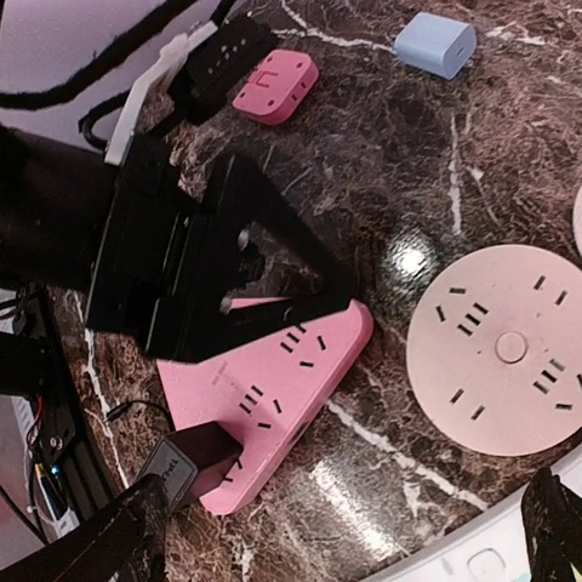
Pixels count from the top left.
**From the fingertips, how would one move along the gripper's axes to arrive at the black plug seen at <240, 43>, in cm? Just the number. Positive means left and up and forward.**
4.6, 11.8, 12.2

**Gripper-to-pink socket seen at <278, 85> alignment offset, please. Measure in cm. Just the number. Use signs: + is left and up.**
5.3, 10.6

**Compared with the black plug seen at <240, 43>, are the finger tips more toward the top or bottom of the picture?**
bottom

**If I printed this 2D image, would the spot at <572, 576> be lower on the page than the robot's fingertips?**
yes

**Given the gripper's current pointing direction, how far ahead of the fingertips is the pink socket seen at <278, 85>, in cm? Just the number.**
27.3

